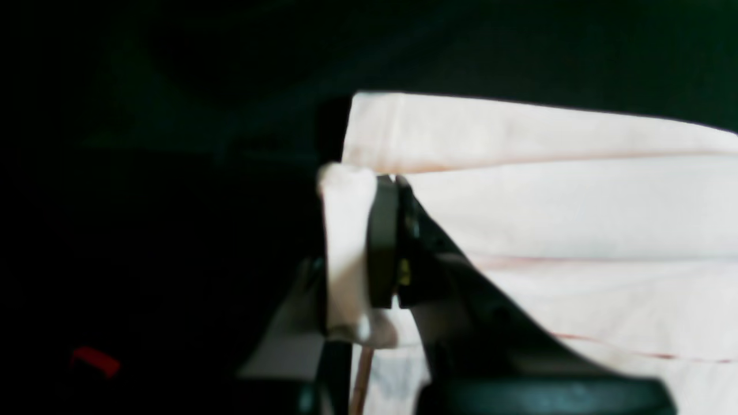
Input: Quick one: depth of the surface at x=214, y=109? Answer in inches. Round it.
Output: 7 inches
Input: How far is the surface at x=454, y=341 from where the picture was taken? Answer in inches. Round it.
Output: 3 inches
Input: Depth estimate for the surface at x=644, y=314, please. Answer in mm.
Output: 158 millimetres
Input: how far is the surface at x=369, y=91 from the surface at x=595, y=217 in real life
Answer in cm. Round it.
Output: 14 centimetres
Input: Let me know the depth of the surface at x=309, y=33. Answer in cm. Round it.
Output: 17 centimetres
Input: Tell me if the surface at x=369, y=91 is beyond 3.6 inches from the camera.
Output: yep
